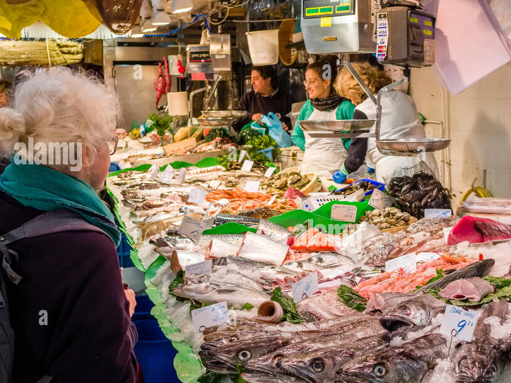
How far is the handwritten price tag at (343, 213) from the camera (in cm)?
453.5
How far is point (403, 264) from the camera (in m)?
3.381
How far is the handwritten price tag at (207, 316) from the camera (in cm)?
271.9
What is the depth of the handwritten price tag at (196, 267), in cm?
340.0
